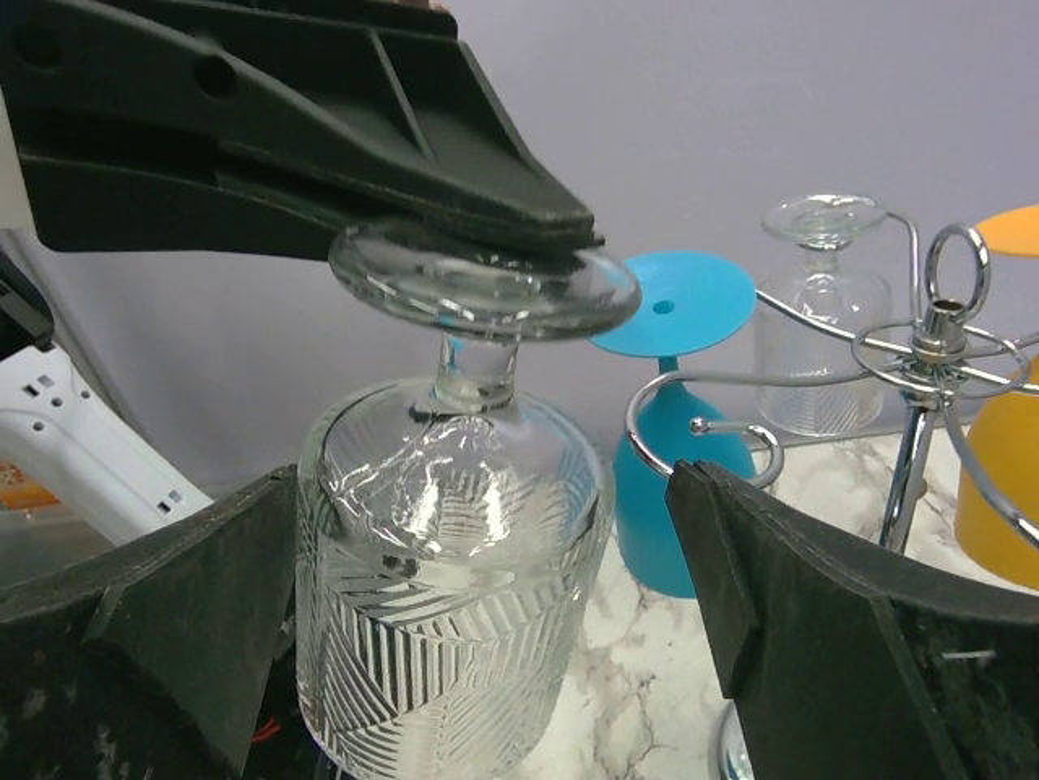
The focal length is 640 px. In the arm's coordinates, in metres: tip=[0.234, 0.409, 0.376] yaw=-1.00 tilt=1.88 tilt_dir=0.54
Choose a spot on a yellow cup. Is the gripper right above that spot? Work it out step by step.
Yellow cup: pixel (1004, 431)
Going straight down, the gripper lands at: (499, 478)
Offset right in the image ≈ 0.221 m
Offset up in the image ≈ 0.126 m
Image right, in the arm's axes = (cos(yaw), sin(yaw)) = (cos(-1.00), sin(-1.00)) = (0.540, -0.841)
Image up, in the arm's axes = (-sin(yaw), cos(yaw)) = (0.841, 0.540)
Move = offset right × image right + offset up × image up = 0.221 × (0.540, -0.841) + 0.126 × (0.841, 0.540) = (0.225, -0.118) m
New position = tip + move = (0.234, 0.409) + (0.225, -0.118) = (0.459, 0.291) m
Distance to move = √(0.225² + (-0.118)²) = 0.254 m
Lined up (within 0.02 m)? 0.254 ≥ 0.02, so no
